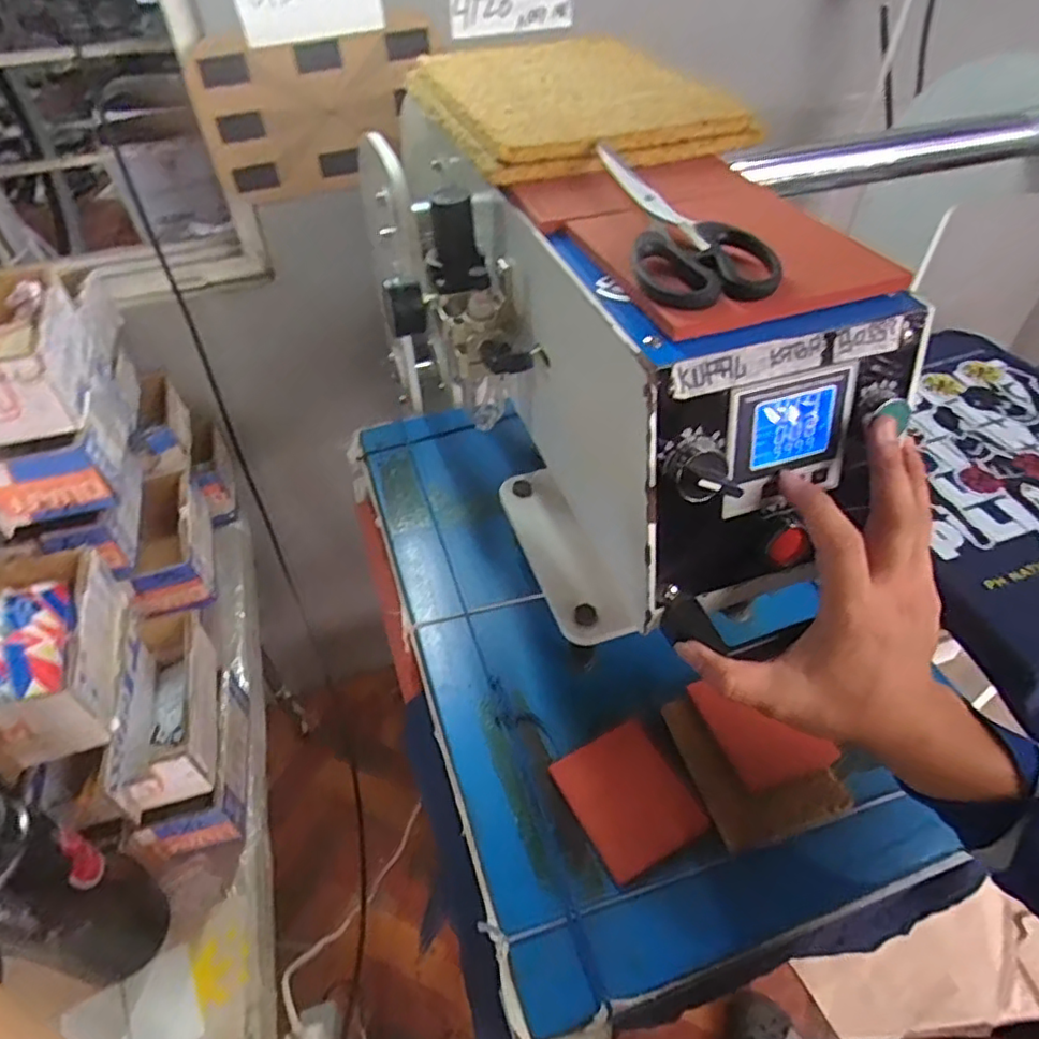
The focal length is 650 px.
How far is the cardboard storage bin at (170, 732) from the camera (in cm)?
60.8
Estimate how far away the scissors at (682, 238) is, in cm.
35.5
